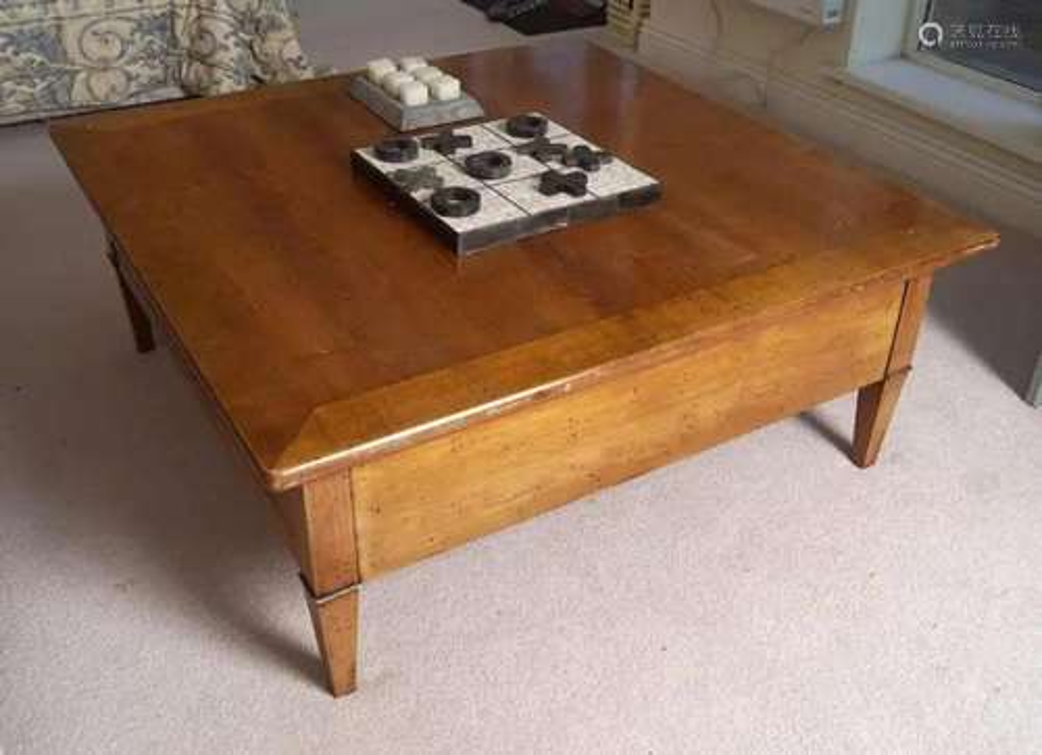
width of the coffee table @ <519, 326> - 1.3 meters
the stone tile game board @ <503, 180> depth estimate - 2.5 meters
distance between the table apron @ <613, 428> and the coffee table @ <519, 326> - 0.2 meters
